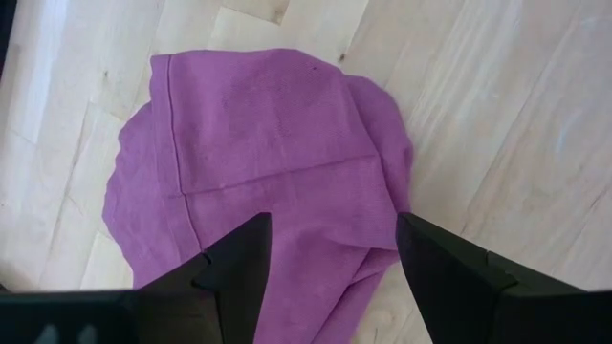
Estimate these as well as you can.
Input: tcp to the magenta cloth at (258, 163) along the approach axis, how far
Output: Approx. 62 mm.
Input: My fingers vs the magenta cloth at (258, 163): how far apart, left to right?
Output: Left by 37 mm.
